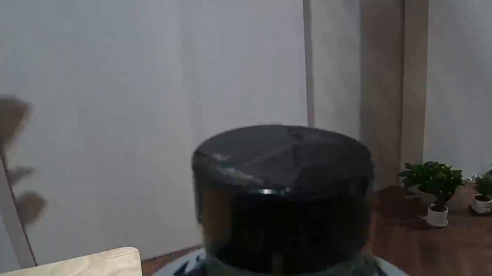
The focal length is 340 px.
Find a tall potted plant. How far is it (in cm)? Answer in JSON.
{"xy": [435, 178], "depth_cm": 175.3}
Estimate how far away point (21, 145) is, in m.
1.265
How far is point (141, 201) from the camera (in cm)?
154.2
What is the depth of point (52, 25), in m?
1.216
